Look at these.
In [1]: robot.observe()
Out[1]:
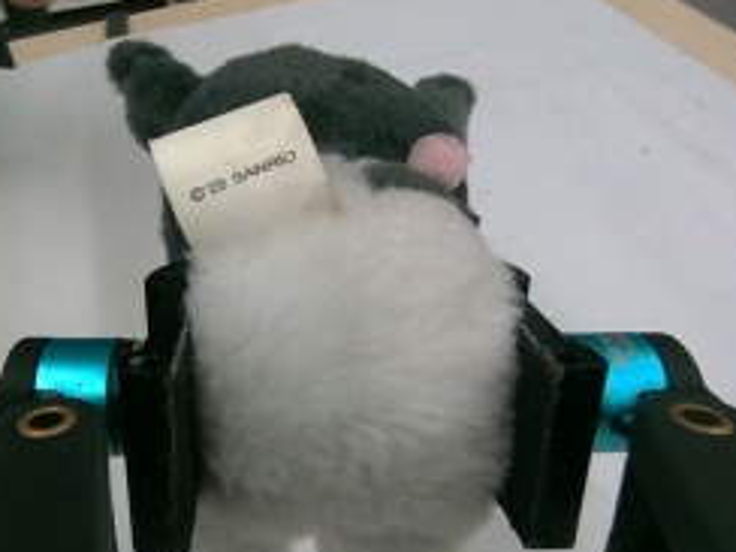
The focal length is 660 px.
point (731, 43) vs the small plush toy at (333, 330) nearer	small plush toy at (333, 330)
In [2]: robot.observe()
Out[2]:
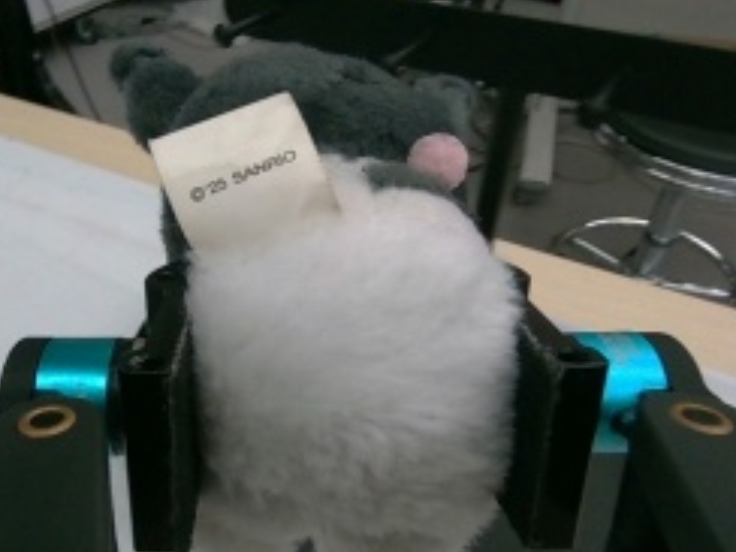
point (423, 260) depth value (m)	0.086
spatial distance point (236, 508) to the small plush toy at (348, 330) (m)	0.029
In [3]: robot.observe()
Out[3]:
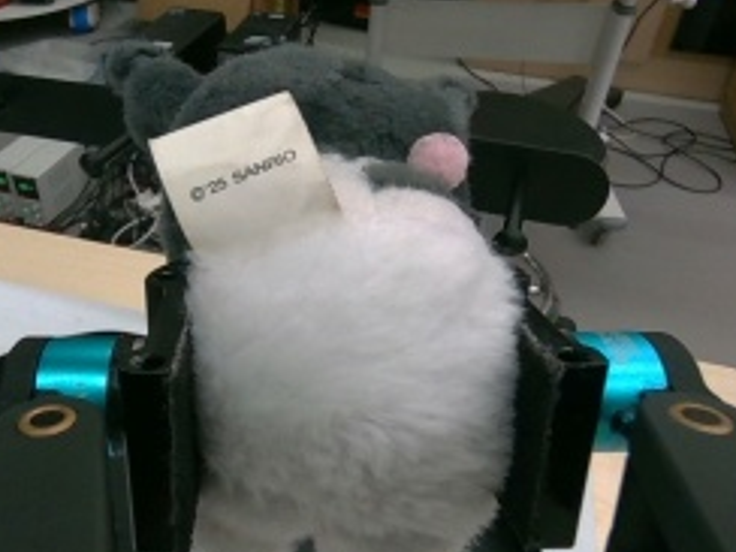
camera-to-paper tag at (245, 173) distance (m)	0.089
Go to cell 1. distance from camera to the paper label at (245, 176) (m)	0.087
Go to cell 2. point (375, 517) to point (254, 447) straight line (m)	0.018
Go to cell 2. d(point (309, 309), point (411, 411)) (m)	0.018
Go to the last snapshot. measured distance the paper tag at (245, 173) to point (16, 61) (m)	2.829
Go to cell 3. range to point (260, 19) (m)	1.945
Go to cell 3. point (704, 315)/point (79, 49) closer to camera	point (704, 315)
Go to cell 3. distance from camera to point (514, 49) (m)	1.858
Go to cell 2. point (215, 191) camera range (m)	0.087
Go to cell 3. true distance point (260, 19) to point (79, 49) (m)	1.059
